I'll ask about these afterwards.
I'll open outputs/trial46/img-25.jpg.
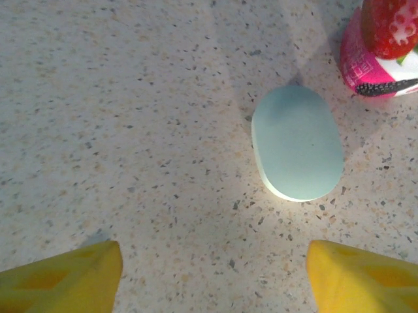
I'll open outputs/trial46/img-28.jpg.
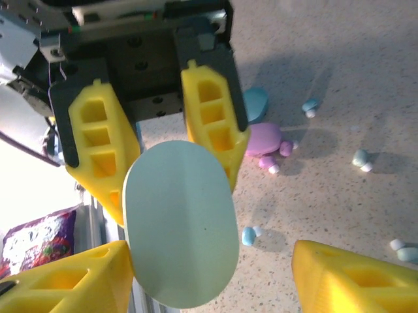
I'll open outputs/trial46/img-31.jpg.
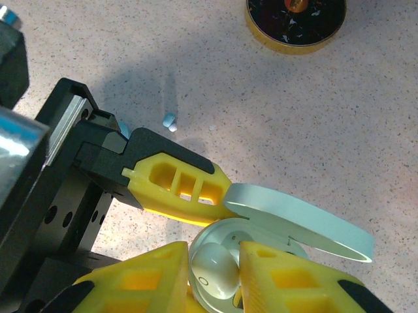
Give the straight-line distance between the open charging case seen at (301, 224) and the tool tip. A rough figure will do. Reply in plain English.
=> Distance from the fingertips to the open charging case seen at (301, 224): 33 mm.
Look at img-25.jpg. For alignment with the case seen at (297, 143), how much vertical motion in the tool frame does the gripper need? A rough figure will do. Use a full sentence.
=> In tool coordinates, the vertical delta from the gripper's pointing axis to the case seen at (297, 143) is 23 mm up.
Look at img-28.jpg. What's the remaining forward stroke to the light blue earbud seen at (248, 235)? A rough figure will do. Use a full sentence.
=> The remaining forward travel before the fingers are even with the light blue earbud seen at (248, 235) is 157 mm.
